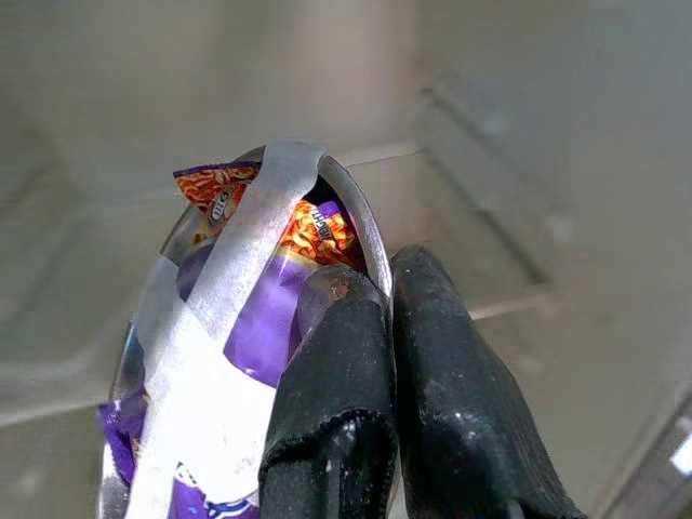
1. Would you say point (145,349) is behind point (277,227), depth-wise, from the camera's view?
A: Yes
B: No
A: Yes
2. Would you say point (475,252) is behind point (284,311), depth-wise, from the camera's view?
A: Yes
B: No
A: Yes
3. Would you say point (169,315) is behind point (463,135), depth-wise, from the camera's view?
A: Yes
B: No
B: No
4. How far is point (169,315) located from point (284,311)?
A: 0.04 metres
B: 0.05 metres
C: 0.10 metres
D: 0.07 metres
B: 0.05 metres
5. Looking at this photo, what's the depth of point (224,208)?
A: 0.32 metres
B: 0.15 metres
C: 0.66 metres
B: 0.15 metres
